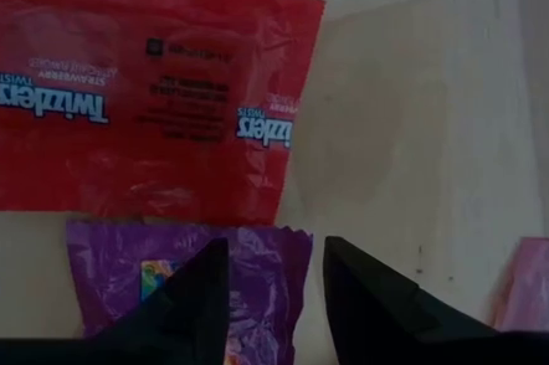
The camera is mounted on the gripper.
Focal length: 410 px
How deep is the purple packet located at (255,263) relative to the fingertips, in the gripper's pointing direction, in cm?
0.5
